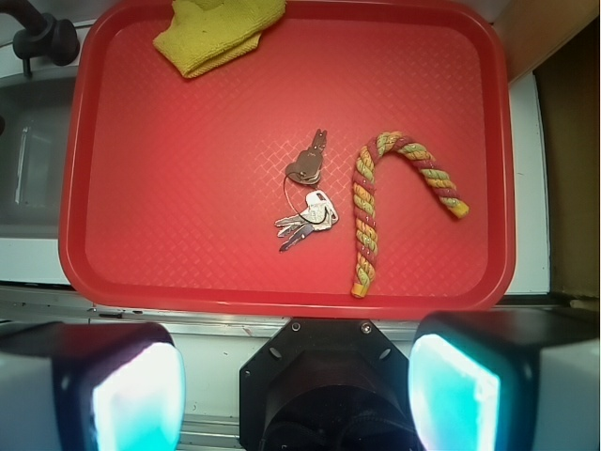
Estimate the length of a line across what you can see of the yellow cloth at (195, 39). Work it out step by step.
Real size ≈ 10.3 cm
Edge pixels: (153, 39), (258, 39)
Size in the image = 258 - 153 = 105 px
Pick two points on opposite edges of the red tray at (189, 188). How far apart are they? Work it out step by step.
Real size ≈ 41.7 cm
Edge pixels: (67, 160), (511, 160)
Size in the image = 511 - 67 = 444 px
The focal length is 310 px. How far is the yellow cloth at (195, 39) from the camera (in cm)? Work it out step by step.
Depth = focal length · real size / size in the image = 310 · 10.3 / 105 = 30.4 cm
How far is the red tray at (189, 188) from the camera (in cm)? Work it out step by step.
Depth = focal length · real size / size in the image = 310 · 41.7 / 444 = 29.1 cm
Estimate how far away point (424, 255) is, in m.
0.28
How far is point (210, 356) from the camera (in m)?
0.28
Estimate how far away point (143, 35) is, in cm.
30.4
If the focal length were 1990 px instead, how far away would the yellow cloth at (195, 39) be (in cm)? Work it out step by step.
Depth = focal length · real size / size in the image = 1990 · 10.3 / 105 = 195.2 cm
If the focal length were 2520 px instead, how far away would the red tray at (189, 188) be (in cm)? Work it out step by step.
Depth = focal length · real size / size in the image = 2520 · 41.7 / 444 = 236.7 cm
